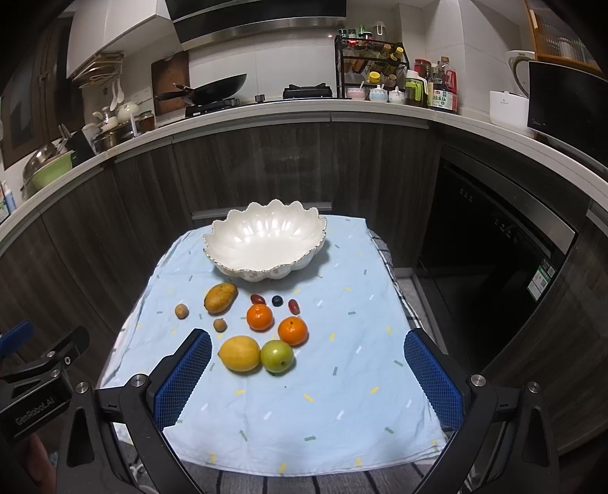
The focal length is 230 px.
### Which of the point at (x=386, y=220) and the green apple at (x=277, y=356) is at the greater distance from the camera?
The point at (x=386, y=220).

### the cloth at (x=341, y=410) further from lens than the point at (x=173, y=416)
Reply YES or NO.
YES.

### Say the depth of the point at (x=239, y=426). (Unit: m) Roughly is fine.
0.25m.

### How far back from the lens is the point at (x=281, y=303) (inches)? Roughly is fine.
17in.

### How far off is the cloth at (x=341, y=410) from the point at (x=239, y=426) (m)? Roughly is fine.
0.14m.

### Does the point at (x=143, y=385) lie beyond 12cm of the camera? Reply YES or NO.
NO.

